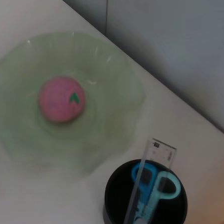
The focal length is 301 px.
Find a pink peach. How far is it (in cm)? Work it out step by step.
Position in the image: (62, 98)
Endpoints: (51, 79), (72, 120)
Size in the image = sqrt((72 - 51)**2 + (120 - 79)**2) = 46 px
Real size ~ 6.6 cm
Distance from the camera = focal length * real size / size in the image = 301 * 6.6 / 46 = 43.2 cm
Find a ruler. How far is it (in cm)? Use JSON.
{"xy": [146, 181], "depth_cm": 31.8}
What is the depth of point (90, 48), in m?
0.46
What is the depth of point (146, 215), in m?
0.33
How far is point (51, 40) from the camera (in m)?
0.45
